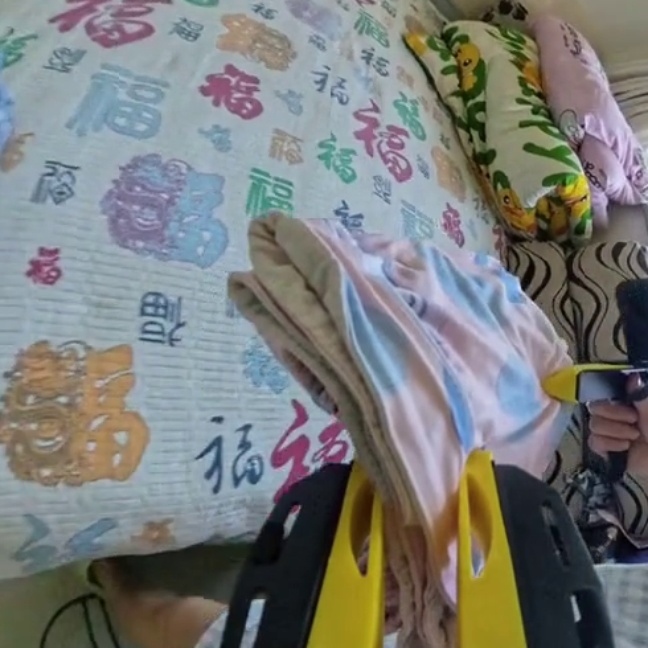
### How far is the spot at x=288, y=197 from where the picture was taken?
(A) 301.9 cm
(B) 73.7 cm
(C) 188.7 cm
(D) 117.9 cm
(B) 73.7 cm

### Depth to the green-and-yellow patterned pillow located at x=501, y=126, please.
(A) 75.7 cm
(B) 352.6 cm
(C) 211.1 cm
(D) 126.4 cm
(D) 126.4 cm

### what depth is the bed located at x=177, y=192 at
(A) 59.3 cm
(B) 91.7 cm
(A) 59.3 cm

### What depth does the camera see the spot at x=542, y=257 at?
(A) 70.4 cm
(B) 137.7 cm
(B) 137.7 cm

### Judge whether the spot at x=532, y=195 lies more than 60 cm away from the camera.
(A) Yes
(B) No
(A) Yes

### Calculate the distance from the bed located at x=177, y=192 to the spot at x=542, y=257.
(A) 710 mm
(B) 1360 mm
(B) 1360 mm

